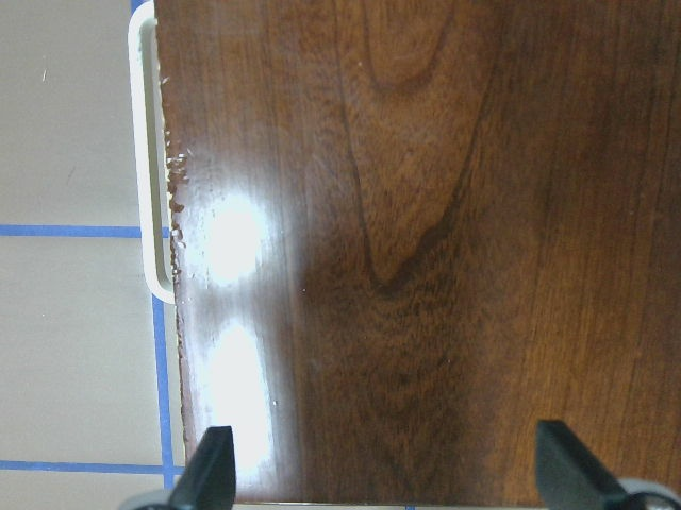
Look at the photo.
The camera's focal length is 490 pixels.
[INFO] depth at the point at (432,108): 8.4 in
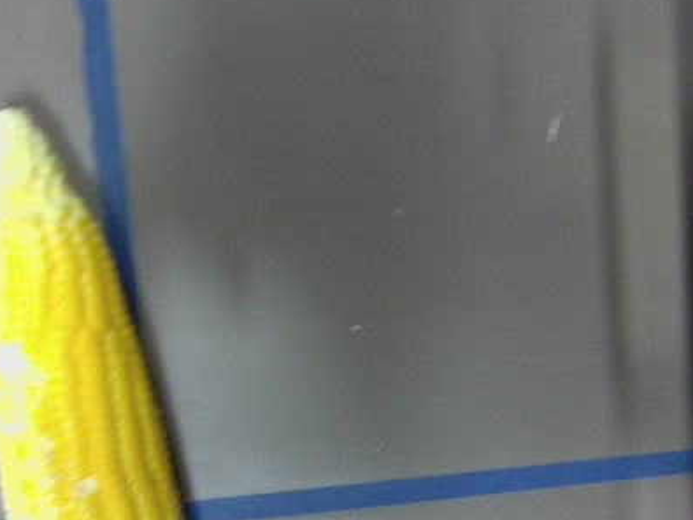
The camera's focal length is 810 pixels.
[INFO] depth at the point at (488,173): 10.0 in
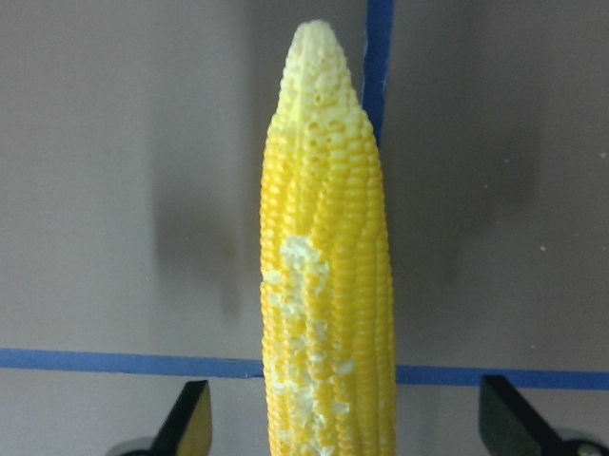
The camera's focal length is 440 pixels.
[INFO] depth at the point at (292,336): 5.7 in
